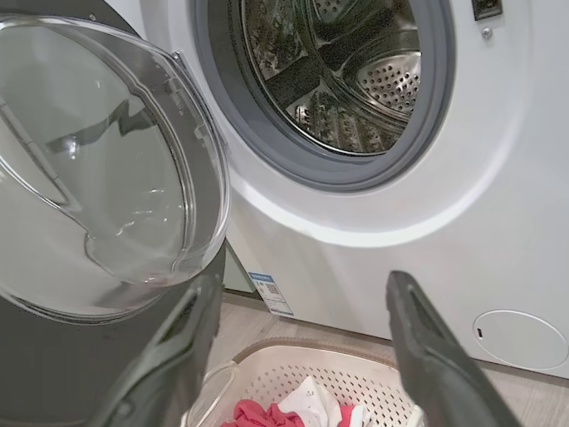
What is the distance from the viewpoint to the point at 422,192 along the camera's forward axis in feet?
1.532

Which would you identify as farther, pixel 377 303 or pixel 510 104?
pixel 377 303

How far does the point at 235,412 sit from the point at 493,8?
0.550 meters

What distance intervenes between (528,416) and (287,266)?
40.7 cm

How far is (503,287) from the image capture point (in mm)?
459

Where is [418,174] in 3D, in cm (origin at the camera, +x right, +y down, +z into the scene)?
(15.4, -4.3, 45.8)

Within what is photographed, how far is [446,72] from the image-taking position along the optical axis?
0.371 metres

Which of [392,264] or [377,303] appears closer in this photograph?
[392,264]

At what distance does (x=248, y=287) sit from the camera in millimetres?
857

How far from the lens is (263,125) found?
59.0 centimetres

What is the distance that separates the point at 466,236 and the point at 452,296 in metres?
0.110

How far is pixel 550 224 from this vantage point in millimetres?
380

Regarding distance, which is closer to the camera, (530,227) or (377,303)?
(530,227)

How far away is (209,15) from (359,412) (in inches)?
21.75

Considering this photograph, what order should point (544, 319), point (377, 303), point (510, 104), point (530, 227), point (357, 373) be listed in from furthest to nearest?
point (377, 303), point (357, 373), point (544, 319), point (530, 227), point (510, 104)

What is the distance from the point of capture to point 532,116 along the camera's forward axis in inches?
13.04

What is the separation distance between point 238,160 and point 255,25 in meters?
0.192

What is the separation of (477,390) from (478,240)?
41.6cm

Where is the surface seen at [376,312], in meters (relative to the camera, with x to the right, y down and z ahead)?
(0.149, 0.160, 0.640)

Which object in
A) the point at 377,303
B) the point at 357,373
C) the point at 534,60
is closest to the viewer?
the point at 534,60

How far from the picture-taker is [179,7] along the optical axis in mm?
507

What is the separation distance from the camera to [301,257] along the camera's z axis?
0.660 metres

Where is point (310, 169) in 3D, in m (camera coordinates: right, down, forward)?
(0.037, -0.058, 0.555)
